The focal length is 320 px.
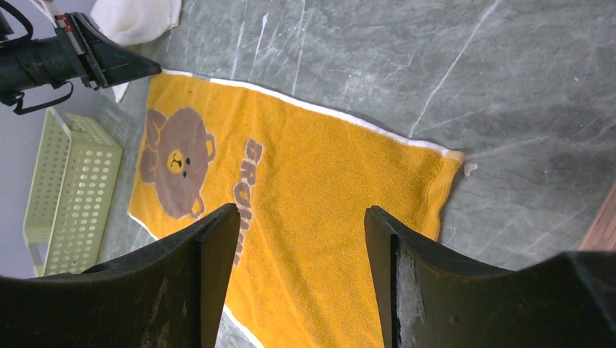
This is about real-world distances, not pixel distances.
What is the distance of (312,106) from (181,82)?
26.0 cm

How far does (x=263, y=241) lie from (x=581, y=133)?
27.0 cm

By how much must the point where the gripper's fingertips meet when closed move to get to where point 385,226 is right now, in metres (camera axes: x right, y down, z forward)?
(0.030, 0.000, -0.042)

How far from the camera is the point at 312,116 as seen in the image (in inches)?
11.81

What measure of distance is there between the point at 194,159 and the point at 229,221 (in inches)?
12.64

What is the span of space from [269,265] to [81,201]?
1.474 feet

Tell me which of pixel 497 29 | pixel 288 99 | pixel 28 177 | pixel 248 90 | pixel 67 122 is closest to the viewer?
pixel 497 29

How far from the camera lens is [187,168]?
16.98 inches

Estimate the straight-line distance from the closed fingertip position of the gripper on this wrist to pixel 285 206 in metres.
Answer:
0.165

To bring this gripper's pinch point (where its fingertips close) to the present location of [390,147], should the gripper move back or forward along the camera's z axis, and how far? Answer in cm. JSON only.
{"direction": "forward", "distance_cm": 10.0}

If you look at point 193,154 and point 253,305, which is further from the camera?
point 193,154

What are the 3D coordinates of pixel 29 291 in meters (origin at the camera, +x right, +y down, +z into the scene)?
(-0.039, 0.016, 0.043)

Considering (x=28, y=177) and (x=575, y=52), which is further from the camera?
(x=28, y=177)

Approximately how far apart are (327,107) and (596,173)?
7.74 inches

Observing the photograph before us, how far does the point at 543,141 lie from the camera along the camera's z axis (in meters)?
0.188

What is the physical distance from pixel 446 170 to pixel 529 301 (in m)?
0.194

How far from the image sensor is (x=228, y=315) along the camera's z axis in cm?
35.6

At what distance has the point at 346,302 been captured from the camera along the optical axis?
0.263 m

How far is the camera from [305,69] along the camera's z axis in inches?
12.29

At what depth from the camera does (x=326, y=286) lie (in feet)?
0.904

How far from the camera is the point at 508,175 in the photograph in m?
0.198

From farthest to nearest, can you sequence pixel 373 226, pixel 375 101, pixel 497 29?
pixel 375 101, pixel 497 29, pixel 373 226

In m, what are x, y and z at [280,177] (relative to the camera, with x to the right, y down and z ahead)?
(-0.034, 0.005, 0.319)

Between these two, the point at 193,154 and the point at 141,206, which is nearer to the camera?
the point at 193,154

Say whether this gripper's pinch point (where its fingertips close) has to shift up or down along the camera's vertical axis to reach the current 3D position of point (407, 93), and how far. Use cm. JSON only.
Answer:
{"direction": "up", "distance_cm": 8.0}

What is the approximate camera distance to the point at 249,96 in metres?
0.360

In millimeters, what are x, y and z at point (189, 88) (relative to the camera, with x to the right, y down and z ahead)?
(-177, -120, 446)
